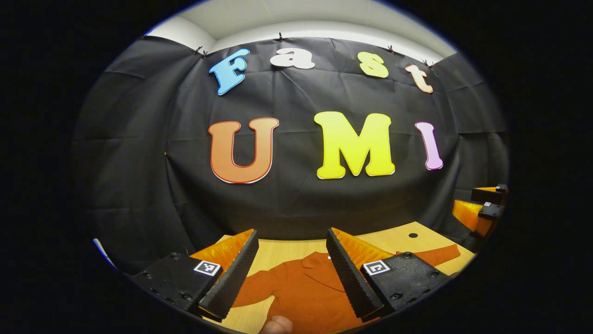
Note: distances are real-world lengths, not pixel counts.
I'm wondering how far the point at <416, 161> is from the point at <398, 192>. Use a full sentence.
The actual distance between the point at <398, 192> and the point at <416, 161> is close to 20.2 cm.
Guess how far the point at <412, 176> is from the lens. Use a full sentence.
The camera's distance to the point at <412, 176> comes out to 53.4 cm.
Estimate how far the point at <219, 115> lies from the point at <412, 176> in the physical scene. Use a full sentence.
The distance from the point at <412, 176> to the point at <219, 115> is 93.3 cm.
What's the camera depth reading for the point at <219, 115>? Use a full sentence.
The photo places the point at <219, 115> at a depth of 55.6 cm.
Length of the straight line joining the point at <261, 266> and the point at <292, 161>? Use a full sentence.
The direct distance between the point at <261, 266> and the point at <292, 161> works out to 46.6 cm.
